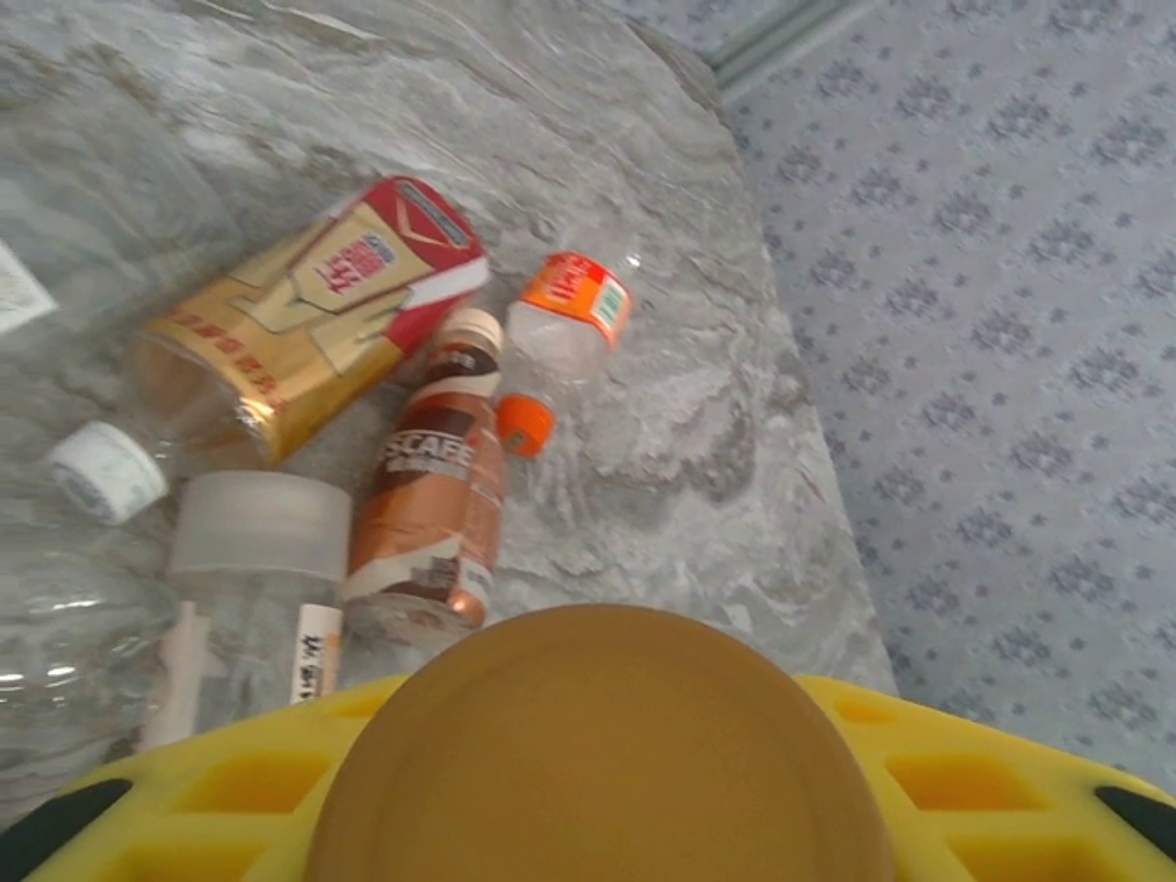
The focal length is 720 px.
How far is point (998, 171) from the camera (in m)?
0.635
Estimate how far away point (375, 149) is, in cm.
38.1
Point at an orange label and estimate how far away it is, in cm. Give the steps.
Position in the image: (574, 285)
Edge pixels: (540, 271), (627, 316)
Apparent span = sqrt((627 - 540)**2 + (316 - 271)**2) = 98 px
Physical span ~ 5.4 cm
Depth = focal length * physical span / apparent span = 720 * 5.4 / 98 = 39.7 cm
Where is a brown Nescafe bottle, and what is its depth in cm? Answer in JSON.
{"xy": [410, 588], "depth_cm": 26.7}
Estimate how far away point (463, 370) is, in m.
0.340
